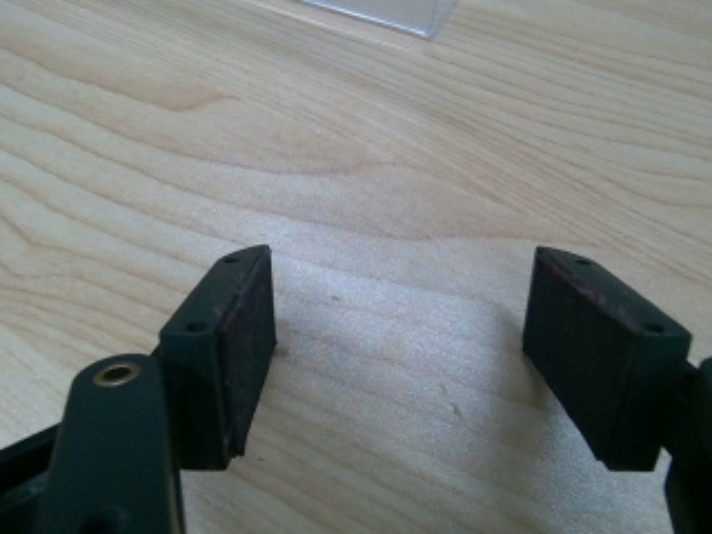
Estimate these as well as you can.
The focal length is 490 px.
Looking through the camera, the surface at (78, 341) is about 11.0 cm away.
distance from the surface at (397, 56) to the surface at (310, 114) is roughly 3.7 cm
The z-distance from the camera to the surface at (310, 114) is 14.4 cm.
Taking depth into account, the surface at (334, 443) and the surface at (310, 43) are 12.6 cm apart.
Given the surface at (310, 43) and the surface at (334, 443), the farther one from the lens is the surface at (310, 43).
